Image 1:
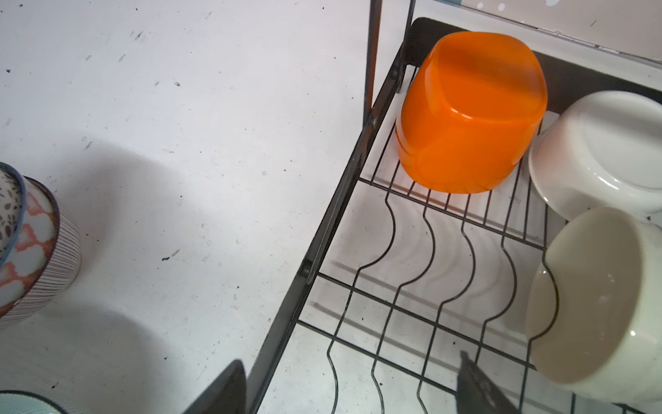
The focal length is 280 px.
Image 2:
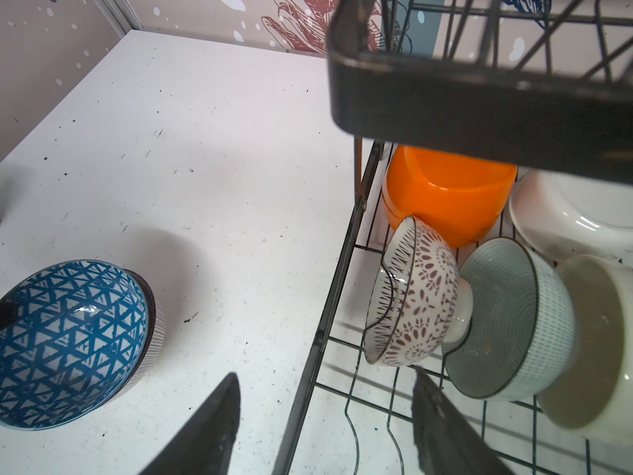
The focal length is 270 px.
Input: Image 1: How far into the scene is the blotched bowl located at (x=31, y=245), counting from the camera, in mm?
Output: That's 200 millimeters.
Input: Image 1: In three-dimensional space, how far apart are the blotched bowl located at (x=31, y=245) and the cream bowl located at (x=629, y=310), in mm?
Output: I'd say 355 millimeters.
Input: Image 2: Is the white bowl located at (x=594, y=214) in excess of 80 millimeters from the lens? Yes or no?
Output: yes
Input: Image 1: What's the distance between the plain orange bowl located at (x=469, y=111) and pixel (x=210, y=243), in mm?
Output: I get 242 millimeters.
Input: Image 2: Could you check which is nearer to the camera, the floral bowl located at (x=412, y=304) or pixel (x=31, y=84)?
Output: Going with the floral bowl located at (x=412, y=304).
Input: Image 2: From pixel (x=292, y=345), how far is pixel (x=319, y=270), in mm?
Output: Looks like 78 millimeters.
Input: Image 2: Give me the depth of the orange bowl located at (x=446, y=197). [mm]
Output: 211 millimeters, roughly.
